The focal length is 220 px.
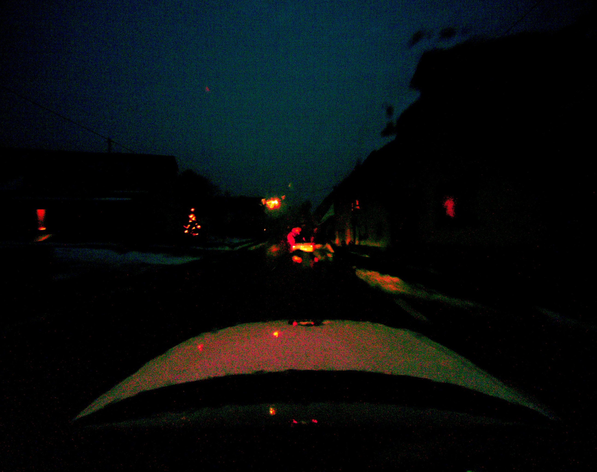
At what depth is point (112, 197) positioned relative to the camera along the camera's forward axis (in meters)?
20.3

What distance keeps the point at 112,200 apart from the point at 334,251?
18.8 m

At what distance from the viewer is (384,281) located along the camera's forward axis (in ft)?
21.1

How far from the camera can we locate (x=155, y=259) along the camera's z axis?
12.6 metres

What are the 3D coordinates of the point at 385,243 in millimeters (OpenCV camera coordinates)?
(5417, 535, 14570)

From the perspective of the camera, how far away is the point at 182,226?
2969 centimetres

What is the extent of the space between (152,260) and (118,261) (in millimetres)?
1491

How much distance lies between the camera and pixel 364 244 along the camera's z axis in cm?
1866

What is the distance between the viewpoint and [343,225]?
997 inches

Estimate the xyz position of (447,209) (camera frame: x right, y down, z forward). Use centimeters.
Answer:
(702, -121, 1085)

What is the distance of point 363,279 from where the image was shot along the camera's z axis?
23.9 feet

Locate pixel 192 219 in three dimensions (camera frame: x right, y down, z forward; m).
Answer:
(-12.49, -1.76, 25.43)

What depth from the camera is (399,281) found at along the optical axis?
624cm

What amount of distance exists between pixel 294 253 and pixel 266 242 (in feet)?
62.4

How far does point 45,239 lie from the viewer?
730 inches

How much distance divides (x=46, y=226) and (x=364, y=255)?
26.6 metres
